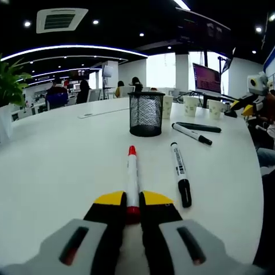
- Tell me if the spot at pixel (82,62) is nearer to the camera than 10 metres. Write 1 for yes and 0 for no.
= 1
- Please tell me the depth of the spot at pixel (59,94) as seen from the camera. Give it in m.
= 1.96
- For the red-capped marker near (132,177) and the spot at pixel (180,75), which is farther from the camera?
= spot at pixel (180,75)
